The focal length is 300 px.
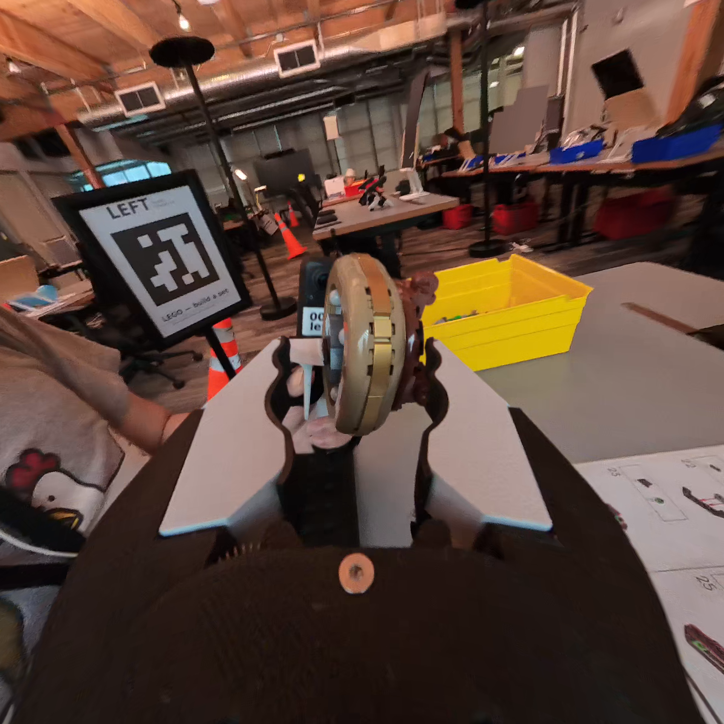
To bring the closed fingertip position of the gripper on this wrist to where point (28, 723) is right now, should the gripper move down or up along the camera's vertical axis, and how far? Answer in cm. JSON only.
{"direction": "down", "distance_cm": 6.0}

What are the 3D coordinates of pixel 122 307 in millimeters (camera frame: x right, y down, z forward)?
(-1532, -349, 1946)

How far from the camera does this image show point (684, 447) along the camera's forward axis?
298 mm

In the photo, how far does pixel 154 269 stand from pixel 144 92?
6.640 metres

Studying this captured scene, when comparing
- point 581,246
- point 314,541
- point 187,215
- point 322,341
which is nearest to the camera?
point 322,341

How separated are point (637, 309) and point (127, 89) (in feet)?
24.049

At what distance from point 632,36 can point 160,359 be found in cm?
751.9

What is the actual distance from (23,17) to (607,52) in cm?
813.5

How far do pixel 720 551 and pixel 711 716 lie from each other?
111mm

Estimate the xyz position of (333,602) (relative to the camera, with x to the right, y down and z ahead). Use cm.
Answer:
(-0.4, 3.7, 4.7)

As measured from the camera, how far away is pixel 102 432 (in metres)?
0.275

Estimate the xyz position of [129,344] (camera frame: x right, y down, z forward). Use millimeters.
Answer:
(-1497, -113, 1959)

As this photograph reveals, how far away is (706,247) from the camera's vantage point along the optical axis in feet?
5.658

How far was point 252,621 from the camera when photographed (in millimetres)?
45

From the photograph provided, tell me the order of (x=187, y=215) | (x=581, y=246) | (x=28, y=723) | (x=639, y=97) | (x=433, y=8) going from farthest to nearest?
(x=433, y=8) > (x=581, y=246) > (x=639, y=97) > (x=187, y=215) > (x=28, y=723)

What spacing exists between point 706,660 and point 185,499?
31.0cm

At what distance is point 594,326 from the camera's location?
19.67 inches

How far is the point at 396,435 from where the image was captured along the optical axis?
393mm

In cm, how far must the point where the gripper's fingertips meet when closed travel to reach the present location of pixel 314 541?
22.3

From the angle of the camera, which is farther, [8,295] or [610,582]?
[8,295]

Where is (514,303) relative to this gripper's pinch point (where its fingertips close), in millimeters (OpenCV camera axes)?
(301, -101, 442)

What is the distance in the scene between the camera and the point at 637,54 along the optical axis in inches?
174.01

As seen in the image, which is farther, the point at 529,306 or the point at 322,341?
the point at 529,306

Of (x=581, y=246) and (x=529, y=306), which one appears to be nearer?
(x=529, y=306)

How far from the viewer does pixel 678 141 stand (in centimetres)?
149.2

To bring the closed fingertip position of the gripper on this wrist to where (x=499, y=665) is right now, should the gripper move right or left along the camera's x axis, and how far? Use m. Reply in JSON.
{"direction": "right", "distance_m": 0.020}

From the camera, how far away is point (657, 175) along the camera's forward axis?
5.480 ft
